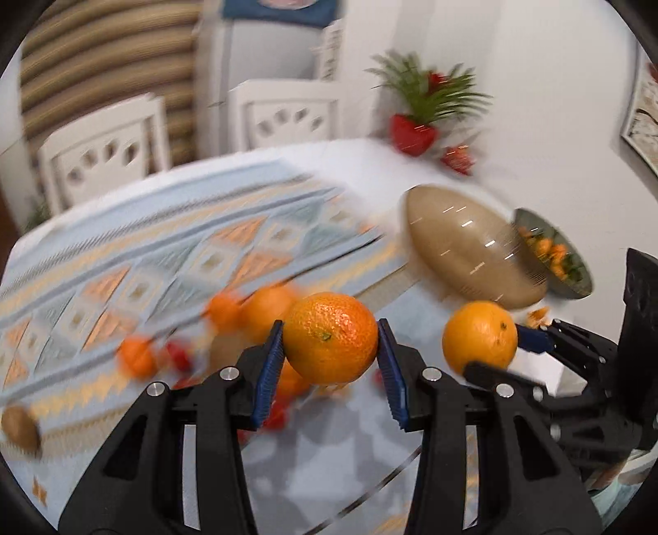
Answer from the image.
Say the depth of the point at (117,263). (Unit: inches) ~9.7 inches
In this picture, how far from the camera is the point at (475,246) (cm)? ~41.5 centimeters
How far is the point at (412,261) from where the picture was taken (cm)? ~34.5 centimeters
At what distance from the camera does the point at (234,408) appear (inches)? ~2.5 inches
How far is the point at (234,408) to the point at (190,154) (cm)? ~181.9 centimeters
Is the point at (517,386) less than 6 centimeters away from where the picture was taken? no
